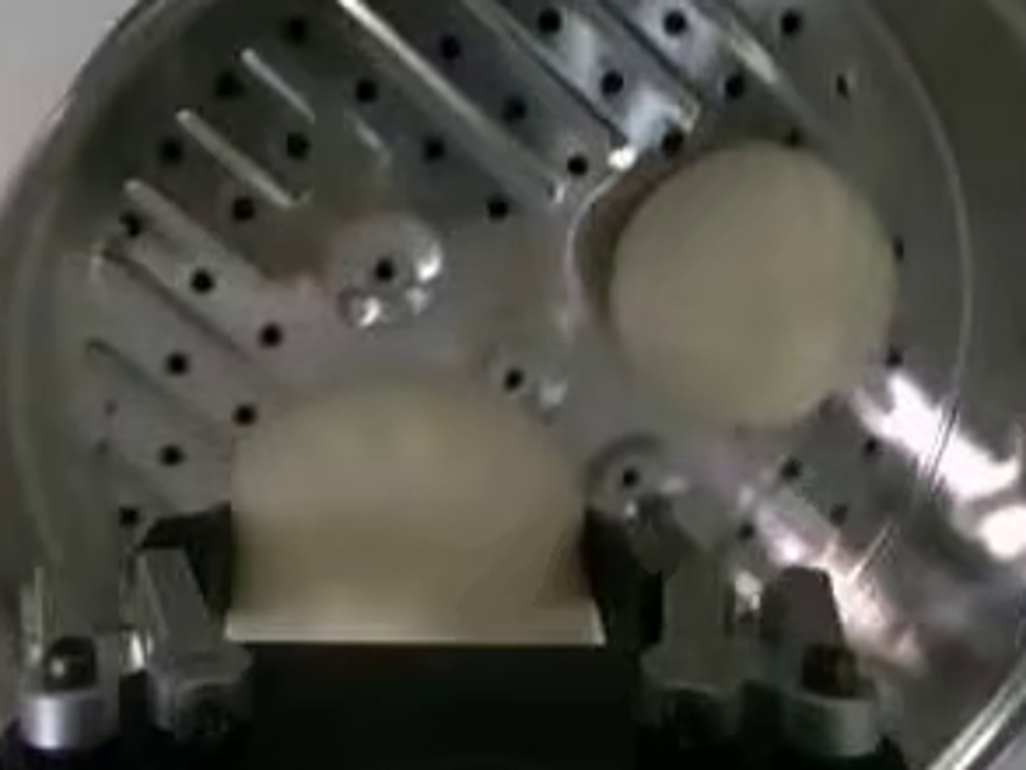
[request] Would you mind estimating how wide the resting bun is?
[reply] ~73 mm.
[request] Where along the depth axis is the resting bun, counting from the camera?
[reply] ~292 mm.
